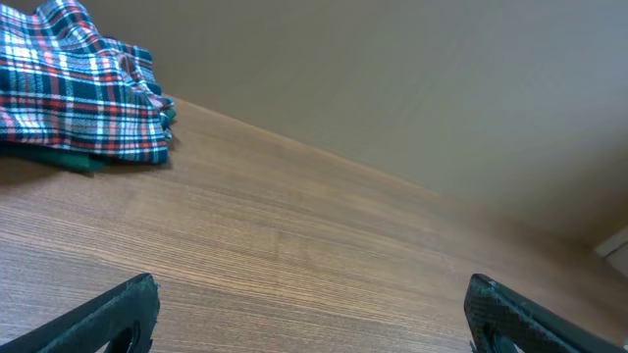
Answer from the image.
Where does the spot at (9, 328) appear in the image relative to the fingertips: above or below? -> Below.
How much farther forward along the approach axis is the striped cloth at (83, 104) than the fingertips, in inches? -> Roughly 9.5 inches.
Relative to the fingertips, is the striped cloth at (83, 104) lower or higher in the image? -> Higher.
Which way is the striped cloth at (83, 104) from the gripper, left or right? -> Left.
